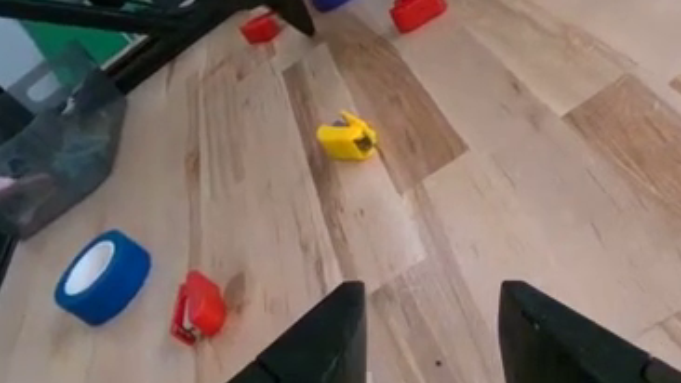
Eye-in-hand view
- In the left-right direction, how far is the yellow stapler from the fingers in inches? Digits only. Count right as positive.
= -1.3
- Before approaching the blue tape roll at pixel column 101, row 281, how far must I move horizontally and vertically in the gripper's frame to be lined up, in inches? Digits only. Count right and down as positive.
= -7.6, 5.1
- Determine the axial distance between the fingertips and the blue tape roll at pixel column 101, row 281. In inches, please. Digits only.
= 9.7
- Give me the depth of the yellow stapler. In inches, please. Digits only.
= 13.9
